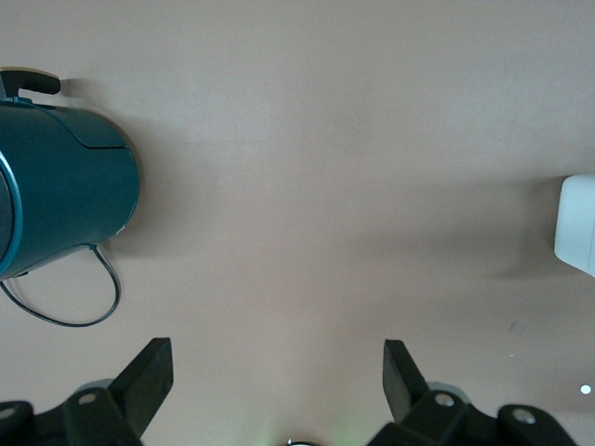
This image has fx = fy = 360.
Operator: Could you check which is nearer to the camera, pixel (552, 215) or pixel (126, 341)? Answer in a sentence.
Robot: Comparing pixel (552, 215) with pixel (126, 341), the nearer to the camera is pixel (552, 215).
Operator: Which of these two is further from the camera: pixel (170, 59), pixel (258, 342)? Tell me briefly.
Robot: For pixel (170, 59) versus pixel (258, 342), the deeper object is pixel (258, 342).
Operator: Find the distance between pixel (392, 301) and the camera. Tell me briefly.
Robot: Looking through the camera, pixel (392, 301) is about 64.1 cm away.
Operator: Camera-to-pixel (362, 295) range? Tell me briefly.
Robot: The scene depth at pixel (362, 295) is 64.1 cm.
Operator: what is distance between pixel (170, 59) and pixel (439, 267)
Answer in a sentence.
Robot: Taking depth into account, pixel (170, 59) and pixel (439, 267) are 56.4 cm apart.
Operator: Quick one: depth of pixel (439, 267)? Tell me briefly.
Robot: The z-distance from the camera to pixel (439, 267) is 62.1 cm.
